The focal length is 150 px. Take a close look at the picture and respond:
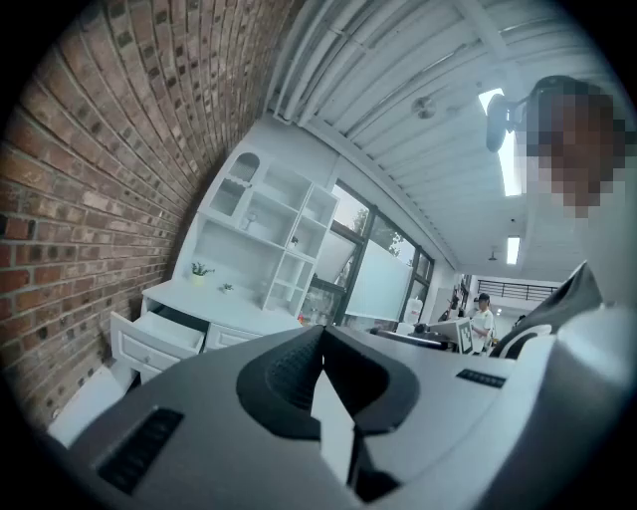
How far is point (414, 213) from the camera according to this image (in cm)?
241.7

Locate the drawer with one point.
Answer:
[149, 334]

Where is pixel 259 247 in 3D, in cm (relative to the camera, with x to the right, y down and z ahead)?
(-56.5, -6.9, 133.0)

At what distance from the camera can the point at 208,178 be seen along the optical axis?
101.0 centimetres

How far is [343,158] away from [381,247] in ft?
5.227

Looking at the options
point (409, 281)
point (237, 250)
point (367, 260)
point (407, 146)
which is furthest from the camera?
point (409, 281)

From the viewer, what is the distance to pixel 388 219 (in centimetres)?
267.0

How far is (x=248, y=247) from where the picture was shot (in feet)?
4.214

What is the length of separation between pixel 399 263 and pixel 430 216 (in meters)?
1.132

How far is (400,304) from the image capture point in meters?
2.954

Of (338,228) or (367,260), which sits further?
(367,260)

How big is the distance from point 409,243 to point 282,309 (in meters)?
3.038

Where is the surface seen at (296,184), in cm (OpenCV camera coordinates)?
(-23.5, -67.5, 135.8)

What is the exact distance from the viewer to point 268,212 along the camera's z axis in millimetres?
1312

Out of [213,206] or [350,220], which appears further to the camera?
[350,220]

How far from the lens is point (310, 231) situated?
1521mm

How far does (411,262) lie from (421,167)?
213.7 cm

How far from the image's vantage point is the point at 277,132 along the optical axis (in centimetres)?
138.9
